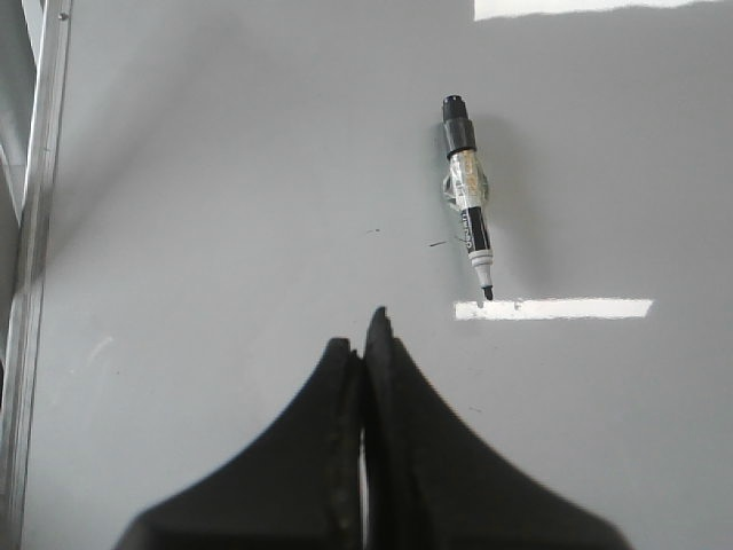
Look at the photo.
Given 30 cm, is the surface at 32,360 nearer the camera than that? No
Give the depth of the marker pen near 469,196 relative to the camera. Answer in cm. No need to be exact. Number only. 35
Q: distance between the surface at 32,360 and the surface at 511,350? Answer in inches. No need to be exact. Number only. 13
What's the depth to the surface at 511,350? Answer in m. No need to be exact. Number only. 0.36
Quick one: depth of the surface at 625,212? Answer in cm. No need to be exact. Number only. 37
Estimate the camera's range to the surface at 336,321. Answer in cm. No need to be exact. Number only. 37
